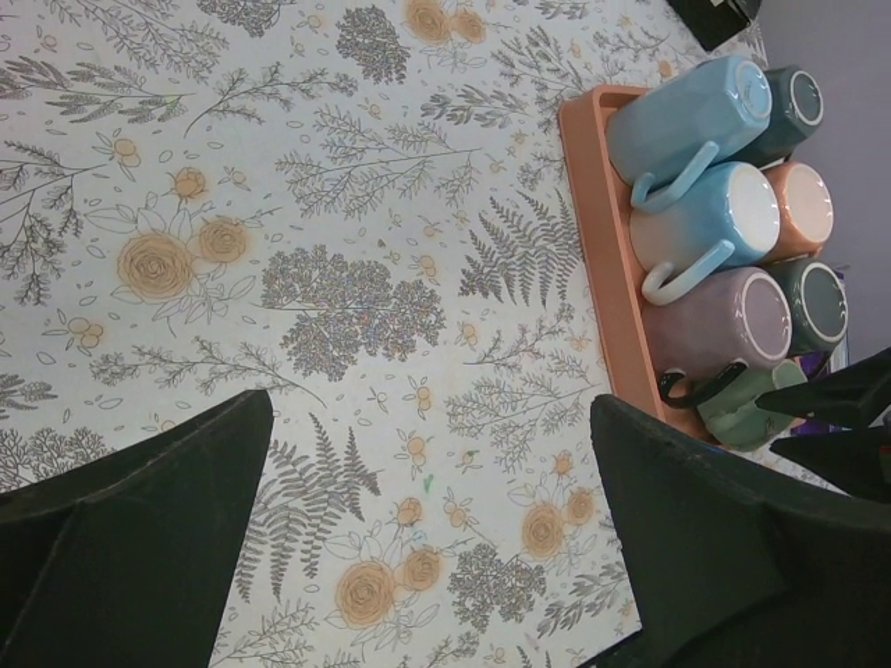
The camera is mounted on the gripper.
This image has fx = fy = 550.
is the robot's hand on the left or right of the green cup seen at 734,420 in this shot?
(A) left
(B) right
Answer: (A)
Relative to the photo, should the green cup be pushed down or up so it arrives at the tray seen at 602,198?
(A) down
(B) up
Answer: (B)
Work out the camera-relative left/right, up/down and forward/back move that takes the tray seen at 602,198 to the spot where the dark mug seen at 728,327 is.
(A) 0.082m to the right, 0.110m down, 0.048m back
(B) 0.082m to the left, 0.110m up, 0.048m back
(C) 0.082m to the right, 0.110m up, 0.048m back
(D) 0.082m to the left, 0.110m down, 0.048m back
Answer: (A)
